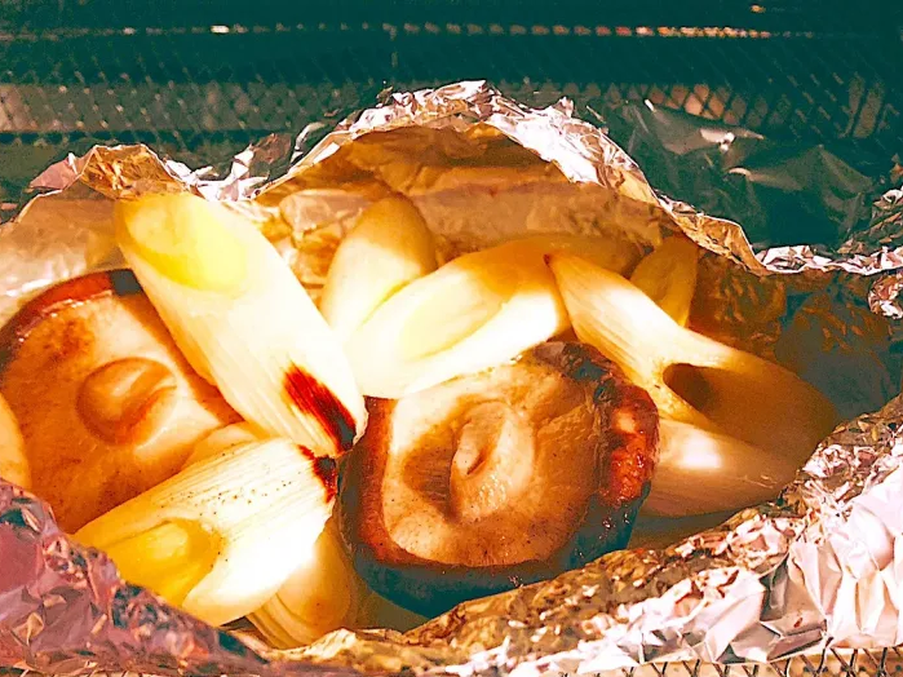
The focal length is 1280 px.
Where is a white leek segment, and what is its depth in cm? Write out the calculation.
Location: (470, 315)
Opposite edges: (354, 370), (623, 240)
Apparent span = √((623 − 354)² + (370 − 240)²) = 299 px
Actual span ≈ 5.2 cm
Depth = focal length × actual span ÷ apparent span = 1280 × 5.2 ÷ 299 = 22.3 cm
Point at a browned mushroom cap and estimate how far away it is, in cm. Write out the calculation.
Location: (499, 477)
Opposite edges: (352, 544), (654, 407)
Apparent span = √((654 − 352)² + (544 − 407)²) = 332 px
Actual span ≈ 5.3 cm
Depth = focal length × actual span ÷ apparent span = 1280 × 5.3 ÷ 332 = 20.4 cm
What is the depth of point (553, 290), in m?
0.223
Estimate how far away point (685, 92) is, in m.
0.248
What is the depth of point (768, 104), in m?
0.246
